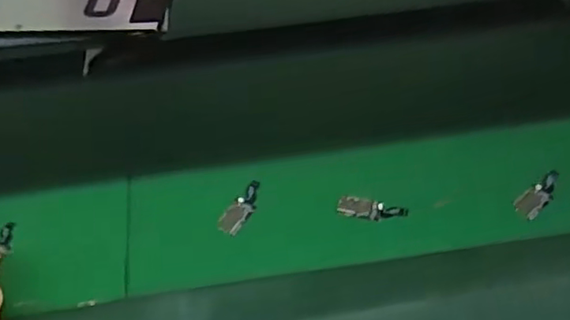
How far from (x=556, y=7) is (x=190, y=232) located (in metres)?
0.534

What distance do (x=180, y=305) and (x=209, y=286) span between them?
0.026 meters

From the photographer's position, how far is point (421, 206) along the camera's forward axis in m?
0.530

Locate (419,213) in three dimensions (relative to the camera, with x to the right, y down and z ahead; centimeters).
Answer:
(11.6, 4.6, 51.9)

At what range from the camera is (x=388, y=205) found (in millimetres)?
529

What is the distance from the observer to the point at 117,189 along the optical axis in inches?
22.79

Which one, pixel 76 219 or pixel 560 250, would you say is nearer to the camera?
pixel 560 250

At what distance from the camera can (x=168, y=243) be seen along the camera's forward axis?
1.664ft

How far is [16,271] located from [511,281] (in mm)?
390

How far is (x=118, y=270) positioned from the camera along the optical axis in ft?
1.600

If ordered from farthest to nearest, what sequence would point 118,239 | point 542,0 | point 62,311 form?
point 542,0 → point 118,239 → point 62,311

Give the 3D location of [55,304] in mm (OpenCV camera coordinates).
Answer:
(-176, 111, 461)

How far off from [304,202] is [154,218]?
134 mm

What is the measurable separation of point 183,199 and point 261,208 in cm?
7.6

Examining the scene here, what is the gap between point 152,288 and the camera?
1.560 feet

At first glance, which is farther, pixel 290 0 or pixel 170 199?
pixel 290 0

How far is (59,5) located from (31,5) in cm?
3.7

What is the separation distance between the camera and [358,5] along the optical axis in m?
0.817

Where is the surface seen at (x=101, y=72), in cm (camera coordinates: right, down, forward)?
(-20.5, -9.8, 67.3)

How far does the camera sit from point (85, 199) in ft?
1.858

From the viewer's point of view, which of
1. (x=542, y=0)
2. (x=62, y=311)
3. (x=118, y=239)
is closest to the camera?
(x=62, y=311)

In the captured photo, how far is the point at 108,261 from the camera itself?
49.5cm

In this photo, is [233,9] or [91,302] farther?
[233,9]
